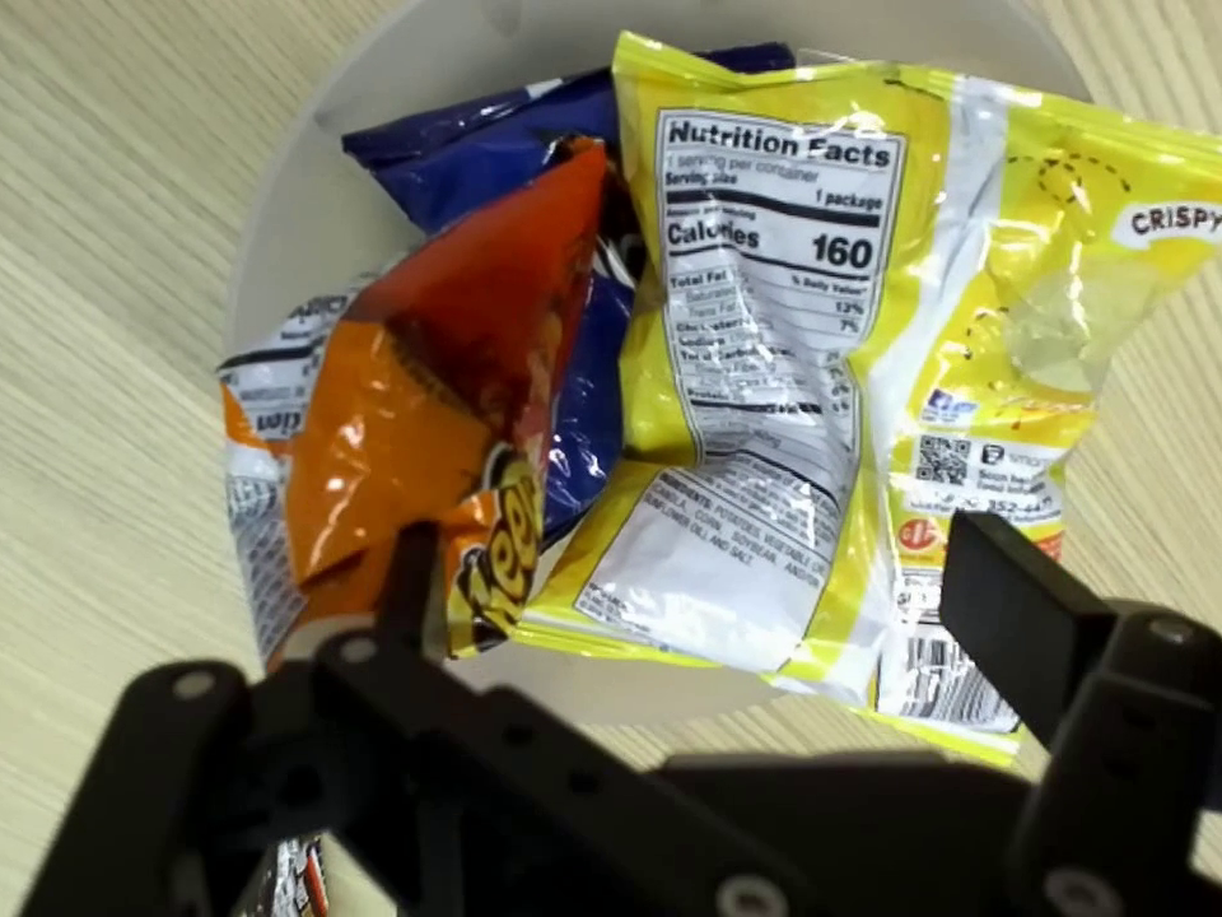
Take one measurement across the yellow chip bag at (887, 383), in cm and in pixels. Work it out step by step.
Real size ≈ 13.7 cm
Endpoints: (811, 689), (965, 76)
Apparent size = √((965 - 811)² + (689 - 76)²) = 632 px
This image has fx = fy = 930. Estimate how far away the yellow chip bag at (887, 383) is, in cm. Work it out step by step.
Distance = focal length × real size / apparent size = 930 × 13.7 / 632 = 20.2 cm
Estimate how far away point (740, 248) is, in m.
0.20
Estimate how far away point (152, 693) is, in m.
0.10
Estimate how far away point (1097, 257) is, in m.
0.19
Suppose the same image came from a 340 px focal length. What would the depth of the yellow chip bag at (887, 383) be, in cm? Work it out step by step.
Distance = focal length × real size / apparent size = 340 × 13.7 / 632 = 7.4 cm
